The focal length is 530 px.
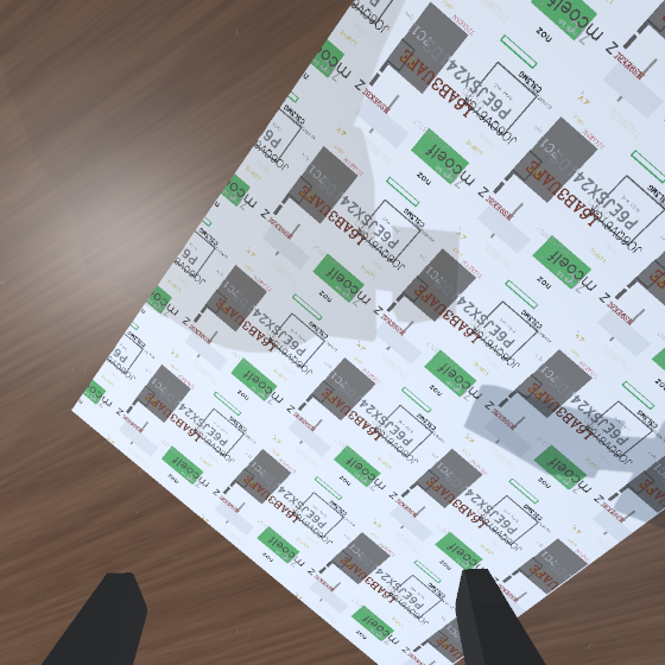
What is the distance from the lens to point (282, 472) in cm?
23.5

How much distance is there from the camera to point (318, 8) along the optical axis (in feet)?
0.599

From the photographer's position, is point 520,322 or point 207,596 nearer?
point 520,322

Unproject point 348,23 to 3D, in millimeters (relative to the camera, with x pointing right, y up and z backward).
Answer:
(5, 106, -182)

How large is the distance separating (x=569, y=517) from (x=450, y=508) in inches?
1.84

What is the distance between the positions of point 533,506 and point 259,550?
0.407ft

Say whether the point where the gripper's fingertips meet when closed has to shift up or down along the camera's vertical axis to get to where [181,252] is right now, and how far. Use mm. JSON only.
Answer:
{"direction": "up", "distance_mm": 92}

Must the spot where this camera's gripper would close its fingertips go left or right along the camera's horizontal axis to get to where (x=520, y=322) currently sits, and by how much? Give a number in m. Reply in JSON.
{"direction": "right", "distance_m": 0.078}

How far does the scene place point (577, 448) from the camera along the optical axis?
0.677 ft

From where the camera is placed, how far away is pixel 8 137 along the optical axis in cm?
21.7

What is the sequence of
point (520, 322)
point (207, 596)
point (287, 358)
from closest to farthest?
point (520, 322) < point (287, 358) < point (207, 596)

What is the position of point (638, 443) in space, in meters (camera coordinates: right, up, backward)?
(0.116, -0.042, -0.201)

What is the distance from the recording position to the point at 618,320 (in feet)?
0.626

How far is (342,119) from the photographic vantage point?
191 mm

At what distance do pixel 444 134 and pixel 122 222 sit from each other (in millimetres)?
131

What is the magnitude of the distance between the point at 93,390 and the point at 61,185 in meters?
0.090

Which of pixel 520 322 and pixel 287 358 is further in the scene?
pixel 287 358

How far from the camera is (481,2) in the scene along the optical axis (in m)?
0.173

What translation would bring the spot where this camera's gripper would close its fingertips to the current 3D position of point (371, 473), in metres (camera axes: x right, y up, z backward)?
(0.024, -0.001, -0.104)

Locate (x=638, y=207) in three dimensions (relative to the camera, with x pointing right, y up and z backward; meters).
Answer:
(0.103, 0.042, -0.180)

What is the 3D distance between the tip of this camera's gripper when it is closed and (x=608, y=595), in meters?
0.165

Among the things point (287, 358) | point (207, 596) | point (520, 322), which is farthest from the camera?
point (207, 596)

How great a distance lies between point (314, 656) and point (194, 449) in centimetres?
11.9

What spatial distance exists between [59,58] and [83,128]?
0.026 m

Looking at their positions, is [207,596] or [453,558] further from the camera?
[207,596]

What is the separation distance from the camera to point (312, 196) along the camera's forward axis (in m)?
0.200

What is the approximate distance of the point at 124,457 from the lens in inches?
9.81
